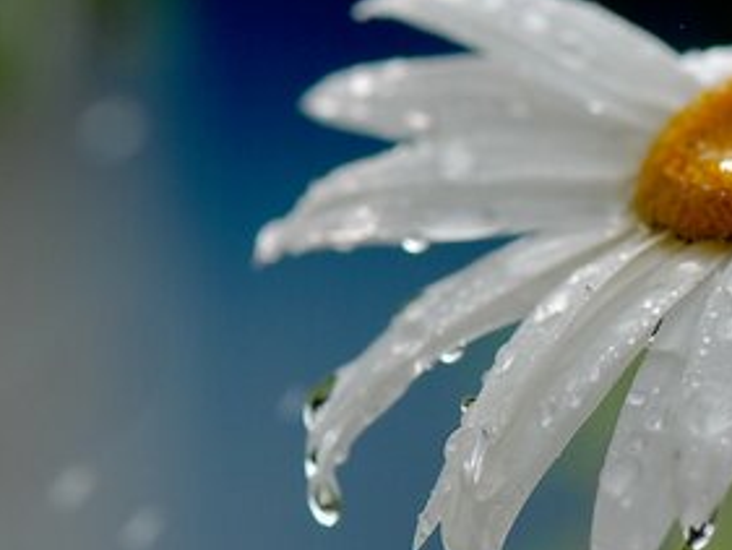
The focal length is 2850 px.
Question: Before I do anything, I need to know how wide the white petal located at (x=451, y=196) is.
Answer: Approximately 6 mm.

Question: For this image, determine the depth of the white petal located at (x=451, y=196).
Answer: Approximately 169 mm.

